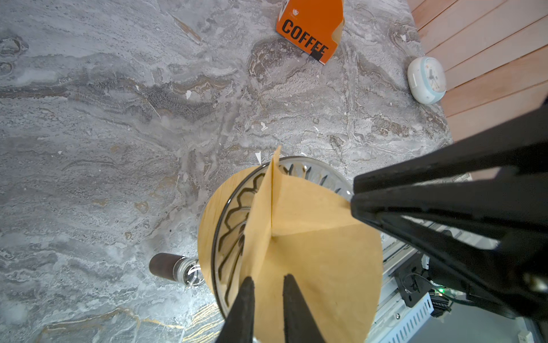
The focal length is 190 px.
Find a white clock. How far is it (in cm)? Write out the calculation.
Pixel: (427, 80)
Edges: (421, 57), (432, 103)
Size in pixels = √((432 - 421)² + (103 - 57)²) = 47 px
Physical size ≈ 10.6 cm
Depth = focal length · physical size / size in pixels = 190 · 10.6 / 47 = 42.9 cm
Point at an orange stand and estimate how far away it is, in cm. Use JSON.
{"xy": [308, 26], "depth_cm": 32.1}
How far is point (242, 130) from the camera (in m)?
0.300
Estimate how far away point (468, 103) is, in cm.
51.5
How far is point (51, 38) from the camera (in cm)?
22.8
